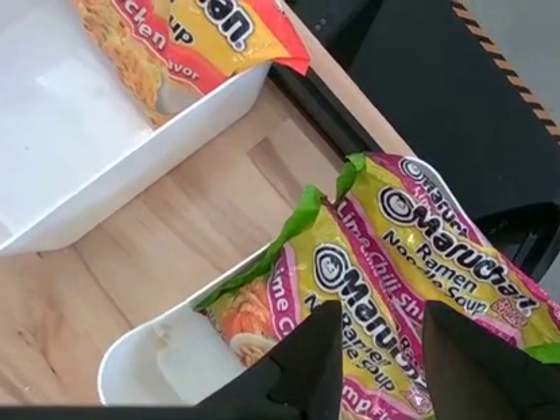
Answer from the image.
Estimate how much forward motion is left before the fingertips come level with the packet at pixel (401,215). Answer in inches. 4.1 inches
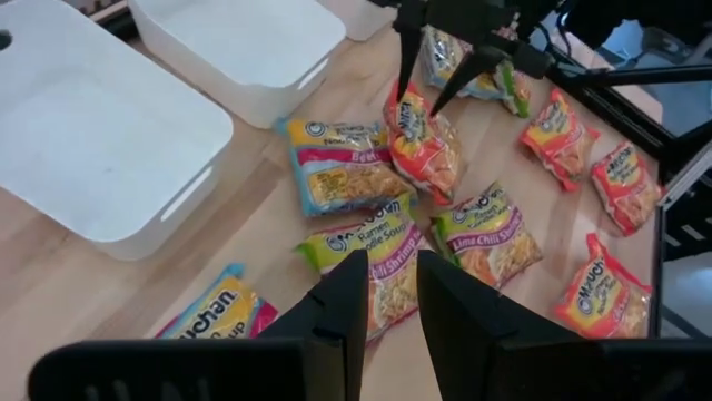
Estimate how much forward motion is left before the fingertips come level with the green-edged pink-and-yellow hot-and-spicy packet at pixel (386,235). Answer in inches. 8.4 inches
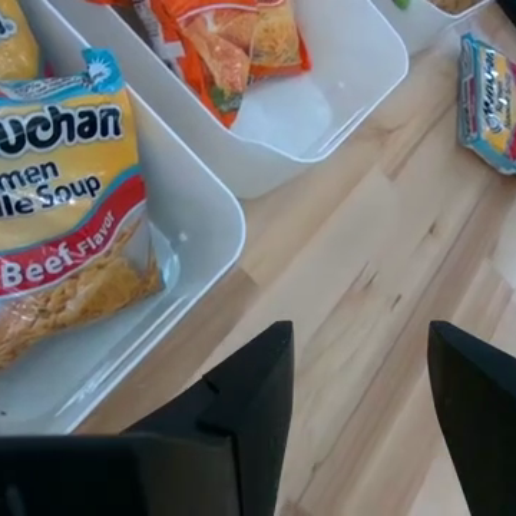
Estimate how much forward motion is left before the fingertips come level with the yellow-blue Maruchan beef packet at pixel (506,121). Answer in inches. 14.2 inches
